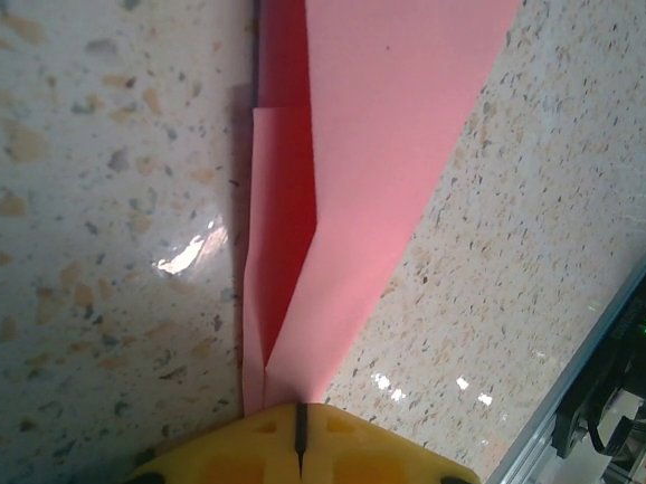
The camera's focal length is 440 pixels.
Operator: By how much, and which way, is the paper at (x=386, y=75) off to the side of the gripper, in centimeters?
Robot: 1.4 centimeters right
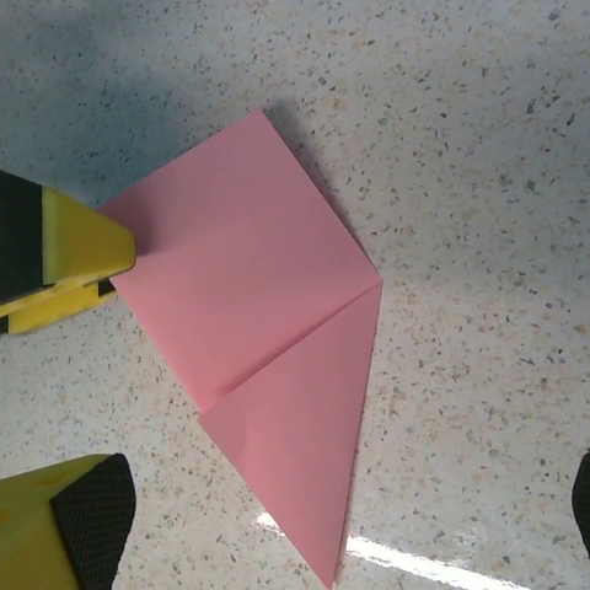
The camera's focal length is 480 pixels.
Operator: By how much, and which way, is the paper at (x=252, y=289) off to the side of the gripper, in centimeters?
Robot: 4.3 centimeters left
